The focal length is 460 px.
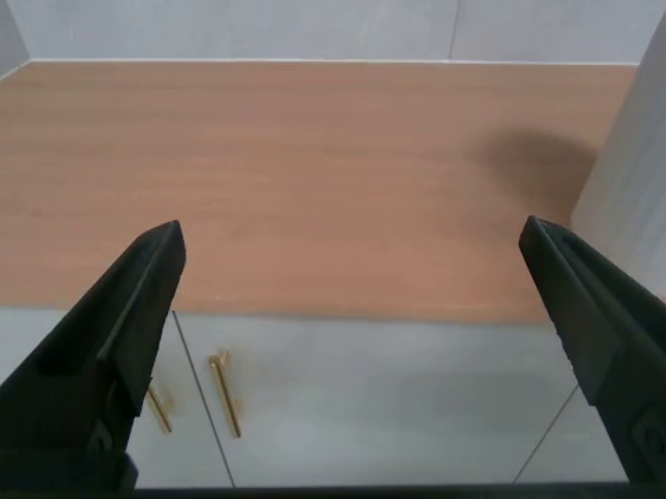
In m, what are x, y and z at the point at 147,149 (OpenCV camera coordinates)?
(-0.220, -0.120, 0.528)

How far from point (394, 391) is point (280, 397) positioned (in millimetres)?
113

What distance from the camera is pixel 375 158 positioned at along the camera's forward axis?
1.672 ft

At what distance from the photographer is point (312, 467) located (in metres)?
0.600

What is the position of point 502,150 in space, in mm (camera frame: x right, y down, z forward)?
(198, -116, 530)

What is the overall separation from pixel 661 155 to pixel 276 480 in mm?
588

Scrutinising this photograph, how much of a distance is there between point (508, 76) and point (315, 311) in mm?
583

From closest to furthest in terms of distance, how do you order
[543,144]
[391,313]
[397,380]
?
[391,313] → [397,380] → [543,144]

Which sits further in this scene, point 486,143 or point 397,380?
point 486,143

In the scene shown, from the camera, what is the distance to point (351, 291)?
351 mm

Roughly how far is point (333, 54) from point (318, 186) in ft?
1.330

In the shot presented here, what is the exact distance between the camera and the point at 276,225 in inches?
16.28

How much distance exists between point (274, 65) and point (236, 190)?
38.6 cm

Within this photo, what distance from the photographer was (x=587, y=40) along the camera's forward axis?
750 millimetres

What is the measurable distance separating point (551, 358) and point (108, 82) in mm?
717

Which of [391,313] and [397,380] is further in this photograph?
[397,380]

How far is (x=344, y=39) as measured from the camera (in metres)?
0.752

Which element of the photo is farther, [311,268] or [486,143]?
[486,143]

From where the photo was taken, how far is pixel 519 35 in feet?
2.446

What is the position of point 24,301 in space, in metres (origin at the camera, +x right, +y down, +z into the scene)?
(-0.241, 0.041, 0.342)

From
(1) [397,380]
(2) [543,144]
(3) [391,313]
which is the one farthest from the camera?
(2) [543,144]

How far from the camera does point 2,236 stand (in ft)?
1.316

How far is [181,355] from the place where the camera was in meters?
0.396
